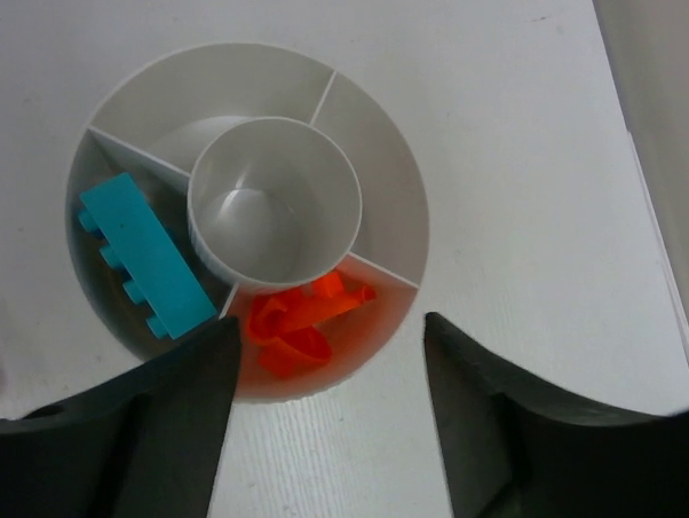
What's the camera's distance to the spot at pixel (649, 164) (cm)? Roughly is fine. About 40 cm.
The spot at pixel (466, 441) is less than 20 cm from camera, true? yes
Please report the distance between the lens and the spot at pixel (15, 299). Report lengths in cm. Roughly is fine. Around 23 cm.
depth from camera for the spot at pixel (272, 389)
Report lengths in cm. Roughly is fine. Its depth is about 18 cm.
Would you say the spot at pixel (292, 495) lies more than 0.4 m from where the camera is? no
